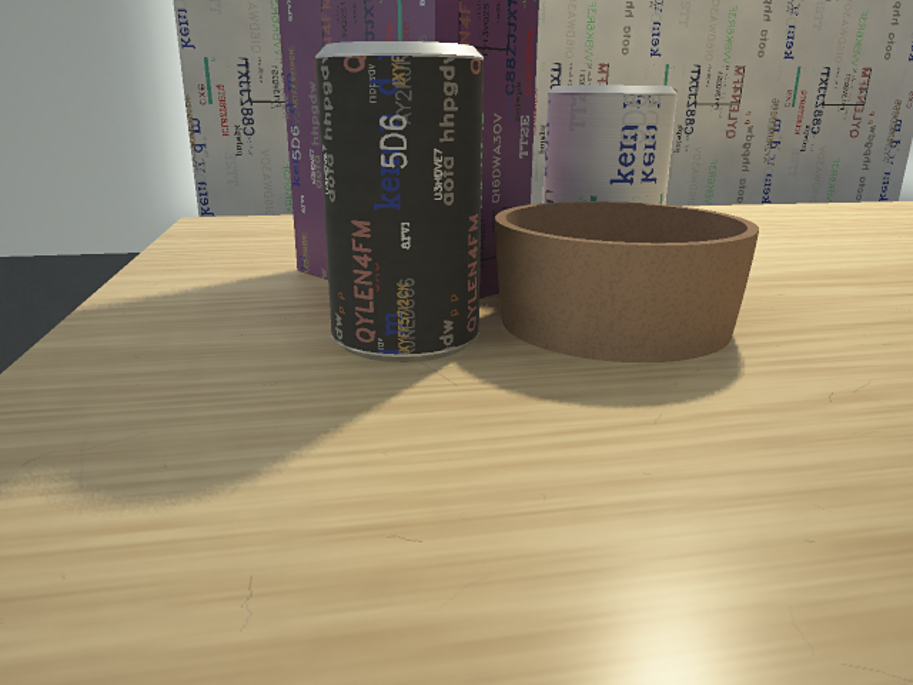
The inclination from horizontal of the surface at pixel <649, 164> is 90°.
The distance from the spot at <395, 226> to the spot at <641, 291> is 10.0 cm.
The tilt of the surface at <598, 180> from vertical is 0°.
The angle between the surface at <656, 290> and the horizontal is 85°.
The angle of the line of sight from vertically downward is 70°.
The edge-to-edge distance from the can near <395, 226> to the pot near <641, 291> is 1.1 cm.
